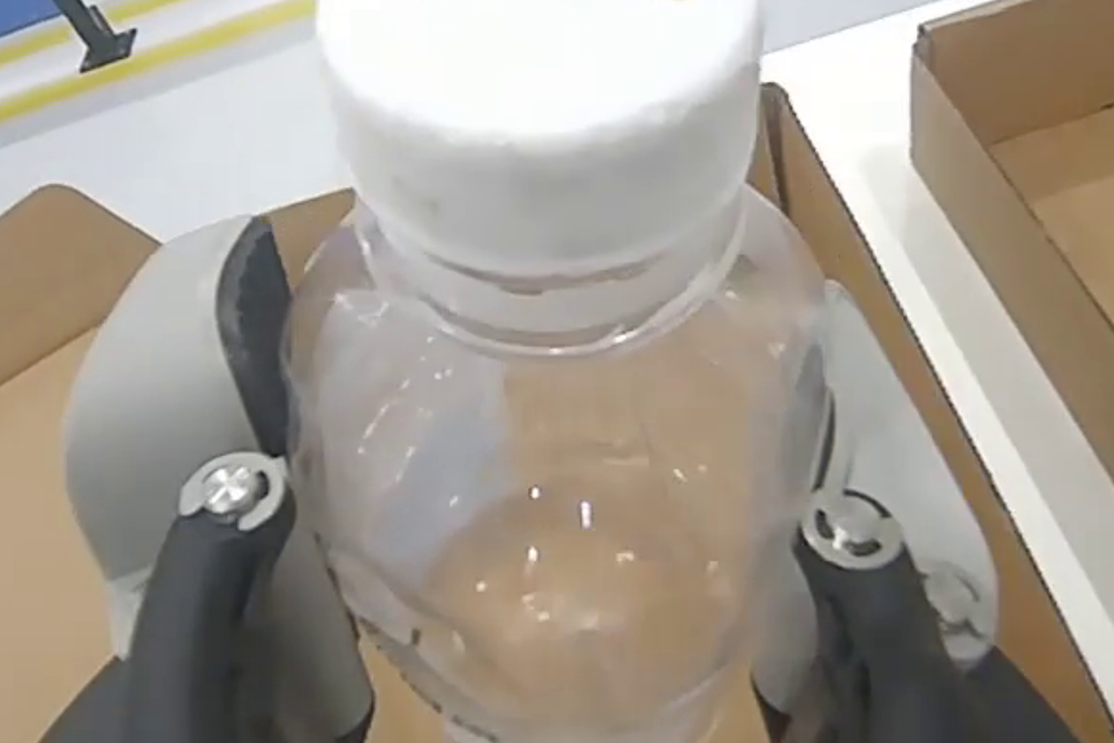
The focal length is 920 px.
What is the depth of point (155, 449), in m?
0.105
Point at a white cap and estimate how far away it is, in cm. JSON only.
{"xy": [534, 41], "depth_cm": 7.6}
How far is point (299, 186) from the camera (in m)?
1.766
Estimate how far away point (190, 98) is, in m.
2.064
